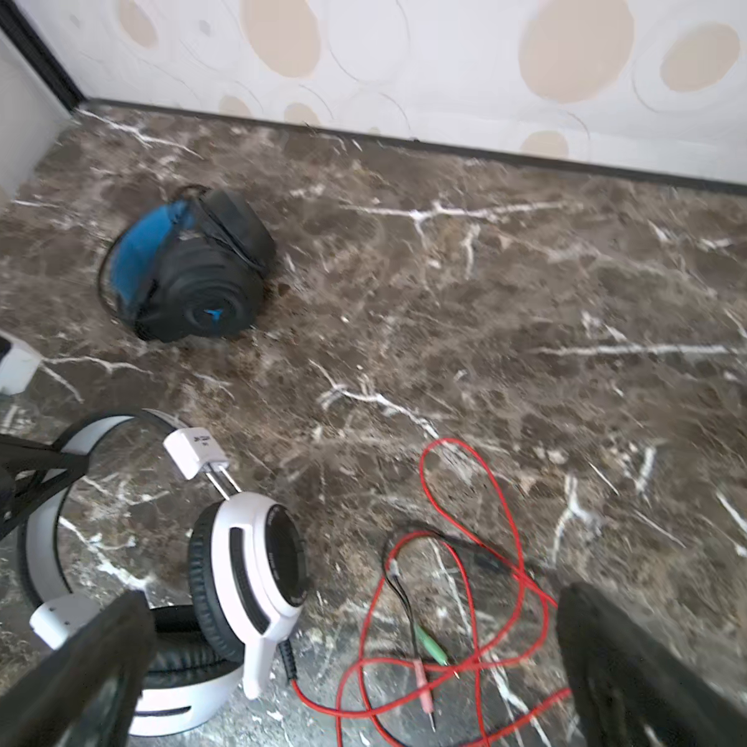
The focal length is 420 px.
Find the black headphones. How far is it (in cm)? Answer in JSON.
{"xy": [190, 260], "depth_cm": 39.5}
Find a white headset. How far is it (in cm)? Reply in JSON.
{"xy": [223, 634], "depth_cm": 25.5}
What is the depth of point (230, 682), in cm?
26.7
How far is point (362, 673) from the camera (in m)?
0.34
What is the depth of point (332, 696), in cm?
33.5
